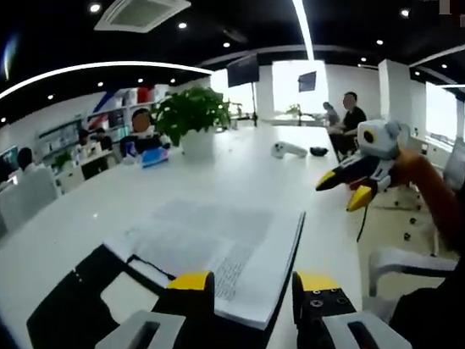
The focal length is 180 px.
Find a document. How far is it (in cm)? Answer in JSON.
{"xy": [246, 246], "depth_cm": 22.8}
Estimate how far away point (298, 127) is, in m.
1.59
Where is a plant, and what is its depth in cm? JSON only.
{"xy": [197, 109], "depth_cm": 59.1}
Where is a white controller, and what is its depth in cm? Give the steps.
Location: (280, 148)
Edges: (271, 150), (306, 150)
Apparent span = 306 - 271 = 35 px
Real span: about 13.0 cm
Depth = focal length * real span / apparent span = 180 * 13.0 / 35 = 66.9 cm
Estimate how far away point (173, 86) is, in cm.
529.0
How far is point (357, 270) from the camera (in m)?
0.18
